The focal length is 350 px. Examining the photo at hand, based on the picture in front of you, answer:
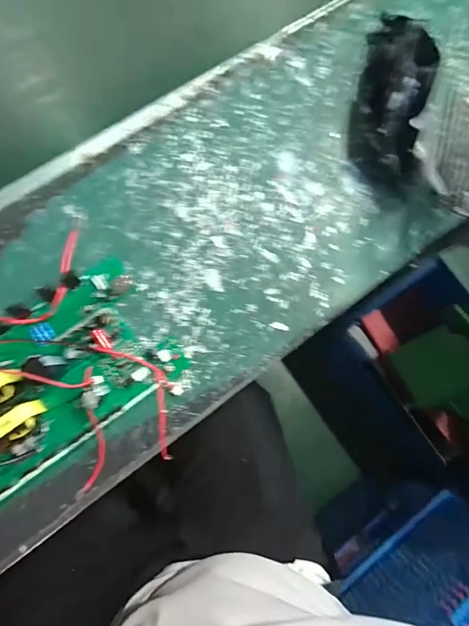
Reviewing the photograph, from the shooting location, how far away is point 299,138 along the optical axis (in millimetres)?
382

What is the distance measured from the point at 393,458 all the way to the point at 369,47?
0.993 m

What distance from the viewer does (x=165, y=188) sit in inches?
14.05

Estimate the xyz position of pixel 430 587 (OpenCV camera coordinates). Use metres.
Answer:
(0.355, 0.497, 0.639)

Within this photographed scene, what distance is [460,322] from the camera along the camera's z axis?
0.900m

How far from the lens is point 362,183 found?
383 millimetres

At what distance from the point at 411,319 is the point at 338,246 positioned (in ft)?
2.271

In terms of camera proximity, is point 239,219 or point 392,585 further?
point 392,585

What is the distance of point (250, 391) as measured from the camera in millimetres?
543

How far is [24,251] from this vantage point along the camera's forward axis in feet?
1.093

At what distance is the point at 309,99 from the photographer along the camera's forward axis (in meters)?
0.390

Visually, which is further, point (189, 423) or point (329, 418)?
point (329, 418)

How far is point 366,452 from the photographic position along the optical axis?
3.539 feet

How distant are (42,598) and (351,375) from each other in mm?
1125

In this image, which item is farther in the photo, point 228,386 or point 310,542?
point 310,542

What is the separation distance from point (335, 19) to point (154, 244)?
338mm

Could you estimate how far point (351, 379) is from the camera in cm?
111.1

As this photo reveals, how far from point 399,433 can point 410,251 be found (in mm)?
794

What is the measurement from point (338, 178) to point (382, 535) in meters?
0.791

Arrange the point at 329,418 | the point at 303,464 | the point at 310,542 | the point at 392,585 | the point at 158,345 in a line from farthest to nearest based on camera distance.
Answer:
the point at 329,418 → the point at 303,464 → the point at 392,585 → the point at 310,542 → the point at 158,345

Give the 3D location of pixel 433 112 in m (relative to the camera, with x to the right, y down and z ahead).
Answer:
(0.230, -0.232, 0.407)

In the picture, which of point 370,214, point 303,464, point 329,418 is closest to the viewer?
point 370,214

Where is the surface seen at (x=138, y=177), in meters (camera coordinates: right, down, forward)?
(-0.096, -0.136, 0.355)
